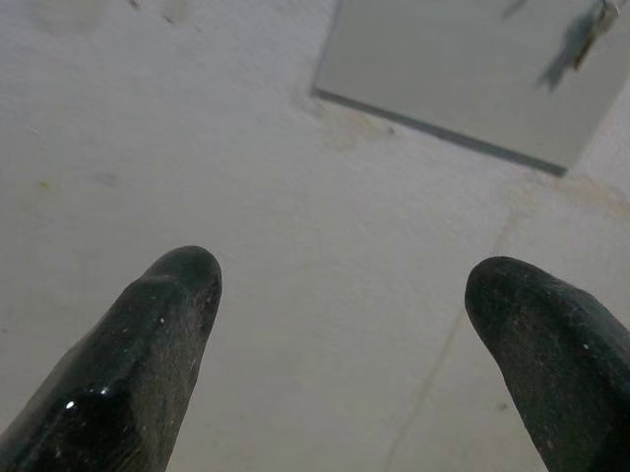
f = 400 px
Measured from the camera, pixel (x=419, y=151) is forty-three centimetres away.
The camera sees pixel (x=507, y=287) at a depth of nine centimetres.
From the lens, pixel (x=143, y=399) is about six centimetres away.
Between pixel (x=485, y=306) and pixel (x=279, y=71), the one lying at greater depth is pixel (x=279, y=71).
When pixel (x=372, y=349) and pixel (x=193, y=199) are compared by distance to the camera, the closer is pixel (x=193, y=199).
